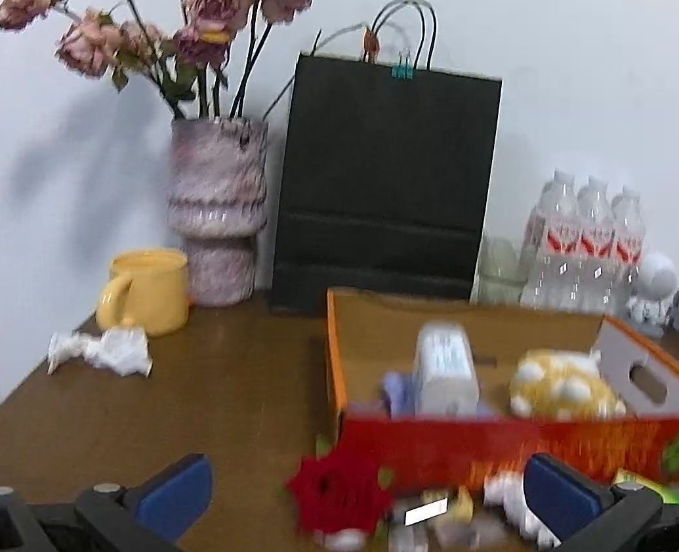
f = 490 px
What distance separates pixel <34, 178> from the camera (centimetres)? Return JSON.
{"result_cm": 68.2}
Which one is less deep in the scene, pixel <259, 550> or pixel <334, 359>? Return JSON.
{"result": "pixel <259, 550>"}
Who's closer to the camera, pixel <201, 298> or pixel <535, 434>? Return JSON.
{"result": "pixel <535, 434>"}
